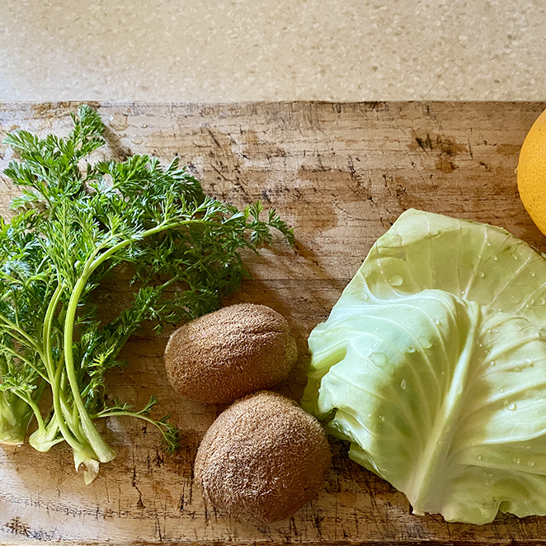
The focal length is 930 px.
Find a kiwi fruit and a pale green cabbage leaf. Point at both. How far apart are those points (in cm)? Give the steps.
Kiwi fruit: pixel (262, 458), depth ≈ 37.8 cm
Pale green cabbage leaf: pixel (468, 374), depth ≈ 37.8 cm
Difference across the image ≈ 9.0 cm
Depth difference = 37.8 - 37.8 = 0.0 cm
Straight-line distance = sqrt(difference across the image^2 + depth difference^2) = sqrt(9.0^2 + 0.0^2) = 9.0 cm
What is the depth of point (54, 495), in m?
0.41
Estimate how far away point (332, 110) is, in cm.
48.8
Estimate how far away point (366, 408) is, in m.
0.37
